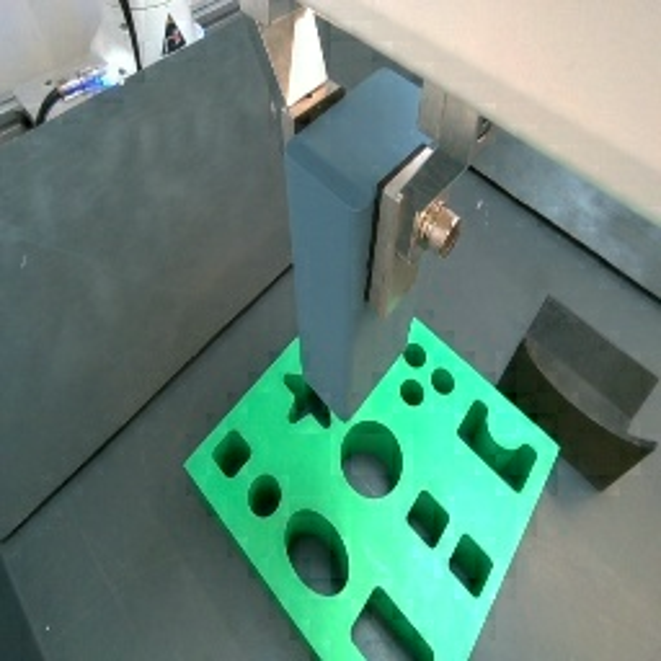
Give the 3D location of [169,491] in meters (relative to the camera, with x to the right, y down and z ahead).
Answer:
(-0.142, 0.110, 0.373)

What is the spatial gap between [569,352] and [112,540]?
47.5cm

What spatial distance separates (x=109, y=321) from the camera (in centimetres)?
36.4

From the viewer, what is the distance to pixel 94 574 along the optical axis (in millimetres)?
339

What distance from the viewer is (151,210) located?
0.373 metres

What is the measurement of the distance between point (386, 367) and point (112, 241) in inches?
10.81

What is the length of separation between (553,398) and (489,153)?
33.6cm

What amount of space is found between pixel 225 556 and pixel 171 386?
147 mm

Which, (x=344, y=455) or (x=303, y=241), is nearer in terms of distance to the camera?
(x=303, y=241)

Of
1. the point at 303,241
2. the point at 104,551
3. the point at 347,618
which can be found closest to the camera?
the point at 303,241

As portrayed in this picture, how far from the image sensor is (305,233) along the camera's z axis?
0.137m

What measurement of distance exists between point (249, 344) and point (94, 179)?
19.2cm

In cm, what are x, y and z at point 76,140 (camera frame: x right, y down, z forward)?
(-18.8, -11.0, 30.6)

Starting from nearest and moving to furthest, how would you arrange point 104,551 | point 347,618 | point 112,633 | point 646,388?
1. point 347,618
2. point 112,633
3. point 104,551
4. point 646,388

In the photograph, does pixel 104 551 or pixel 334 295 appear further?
pixel 104 551

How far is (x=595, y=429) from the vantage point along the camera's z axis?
35.7 centimetres

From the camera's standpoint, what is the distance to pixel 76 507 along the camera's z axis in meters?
0.364

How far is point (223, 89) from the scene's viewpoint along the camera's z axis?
1.309ft

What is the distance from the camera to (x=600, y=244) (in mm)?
519

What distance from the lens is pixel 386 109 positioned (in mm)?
132

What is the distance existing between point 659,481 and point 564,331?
0.136 metres

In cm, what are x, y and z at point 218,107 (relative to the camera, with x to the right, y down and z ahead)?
(-10.4, -16.9, 40.0)

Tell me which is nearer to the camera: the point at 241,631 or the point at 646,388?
the point at 241,631
